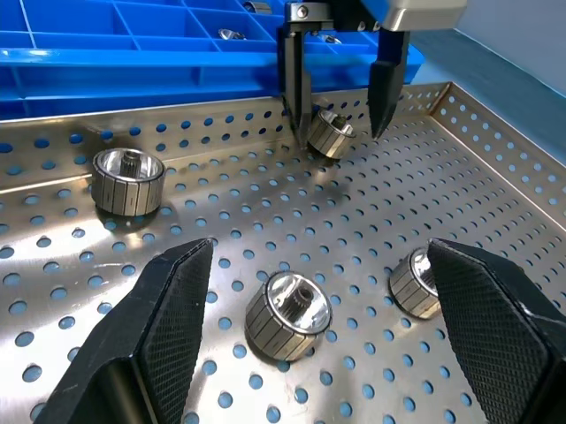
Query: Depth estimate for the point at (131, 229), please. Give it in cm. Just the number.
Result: 18.2
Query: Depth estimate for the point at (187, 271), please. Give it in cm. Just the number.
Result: 8.3
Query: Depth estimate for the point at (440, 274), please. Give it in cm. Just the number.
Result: 9.5
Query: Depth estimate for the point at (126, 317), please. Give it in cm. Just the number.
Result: 6.5
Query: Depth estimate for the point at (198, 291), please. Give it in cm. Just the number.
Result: 9.1
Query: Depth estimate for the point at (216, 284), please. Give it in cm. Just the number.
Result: 17.5
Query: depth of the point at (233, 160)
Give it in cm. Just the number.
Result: 23.8
